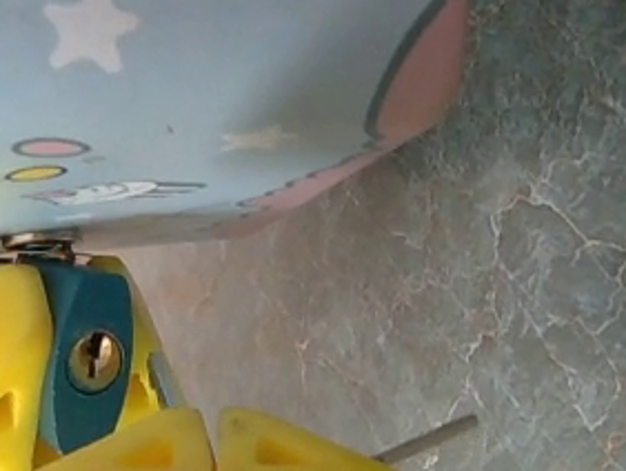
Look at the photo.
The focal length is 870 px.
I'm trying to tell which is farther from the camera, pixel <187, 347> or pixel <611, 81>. I think pixel <187, 347>.
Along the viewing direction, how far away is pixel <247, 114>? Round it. Pixel <247, 114> sits about 8 cm away.
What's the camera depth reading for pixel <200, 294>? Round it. That's 40 cm.
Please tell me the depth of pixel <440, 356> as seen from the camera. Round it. It's 20 cm away.
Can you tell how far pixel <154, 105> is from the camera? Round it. 7 cm from the camera.
